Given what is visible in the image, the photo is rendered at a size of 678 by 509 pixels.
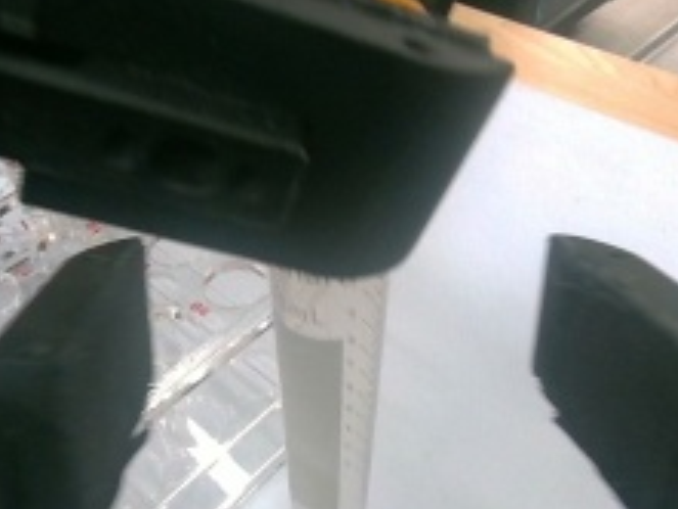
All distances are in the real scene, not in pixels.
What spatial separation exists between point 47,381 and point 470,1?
4.876ft

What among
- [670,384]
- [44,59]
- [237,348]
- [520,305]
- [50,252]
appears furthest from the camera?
[520,305]

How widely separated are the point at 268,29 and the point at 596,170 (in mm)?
308

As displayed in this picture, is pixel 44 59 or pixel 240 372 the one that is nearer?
pixel 44 59

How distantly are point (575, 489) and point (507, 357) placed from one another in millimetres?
53

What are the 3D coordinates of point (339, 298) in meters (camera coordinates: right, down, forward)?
(0.000, 0.005, 0.079)

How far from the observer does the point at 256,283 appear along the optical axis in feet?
0.587

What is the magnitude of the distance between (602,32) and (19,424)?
2.071m

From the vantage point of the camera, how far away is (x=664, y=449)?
90 mm

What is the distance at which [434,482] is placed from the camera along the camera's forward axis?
210 mm

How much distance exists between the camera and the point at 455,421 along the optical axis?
0.743 ft

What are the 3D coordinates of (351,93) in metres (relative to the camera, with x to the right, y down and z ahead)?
(0.001, -0.011, 0.048)

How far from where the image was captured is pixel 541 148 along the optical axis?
13.30 inches

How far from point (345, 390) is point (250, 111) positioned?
5.3cm

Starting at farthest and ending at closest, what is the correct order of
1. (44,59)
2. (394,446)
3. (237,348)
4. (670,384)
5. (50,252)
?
(394,446), (50,252), (237,348), (670,384), (44,59)

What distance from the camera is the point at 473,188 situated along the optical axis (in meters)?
0.316

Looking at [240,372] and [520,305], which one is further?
[520,305]

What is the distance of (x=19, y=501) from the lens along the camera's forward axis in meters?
0.080

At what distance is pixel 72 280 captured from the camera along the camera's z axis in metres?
0.100

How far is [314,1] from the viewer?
47 millimetres

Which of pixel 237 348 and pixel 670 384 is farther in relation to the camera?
pixel 237 348

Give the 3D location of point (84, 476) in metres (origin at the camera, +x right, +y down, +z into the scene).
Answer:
(-0.033, 0.029, 0.083)
